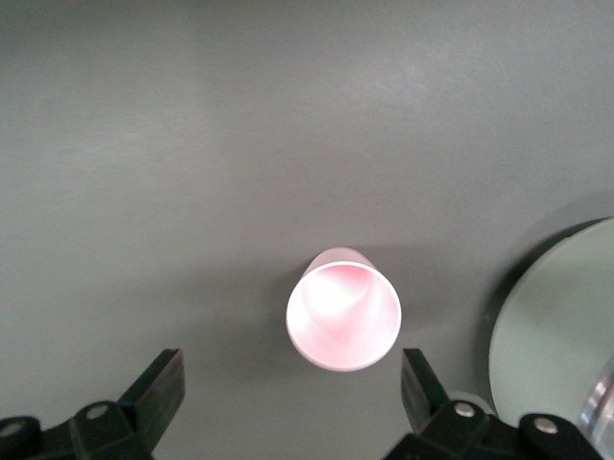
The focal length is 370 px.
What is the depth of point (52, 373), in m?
0.358
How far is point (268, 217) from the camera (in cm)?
32.0
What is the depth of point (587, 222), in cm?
30.9
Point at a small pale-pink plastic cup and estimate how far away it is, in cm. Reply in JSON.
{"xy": [343, 309], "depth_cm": 31.5}
